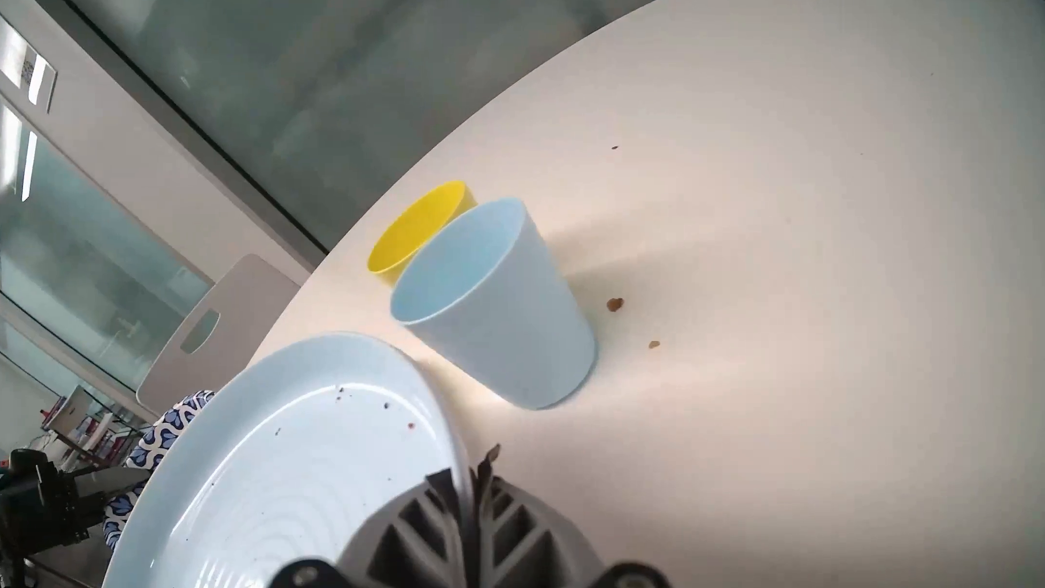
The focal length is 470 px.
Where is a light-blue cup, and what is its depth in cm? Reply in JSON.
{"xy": [499, 312], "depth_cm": 18.5}
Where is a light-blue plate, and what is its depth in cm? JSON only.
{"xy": [270, 520], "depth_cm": 20.5}
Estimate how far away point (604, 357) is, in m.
0.231
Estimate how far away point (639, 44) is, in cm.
48.5
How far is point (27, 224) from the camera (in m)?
1.970
